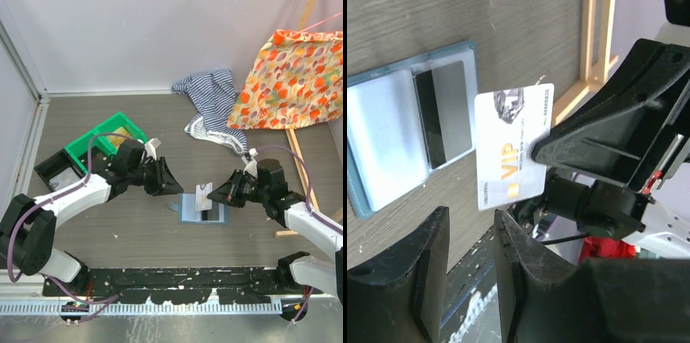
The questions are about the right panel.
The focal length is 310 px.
the grey-dark credit card @ [447, 111] lateral displacement - 22 millimeters left
tool tip to the grey-dark credit card @ [447, 111] along axis - 133 millimeters
the white credit card marked VIP @ [514, 146] horizontal offset from tool tip - 28 millimeters right
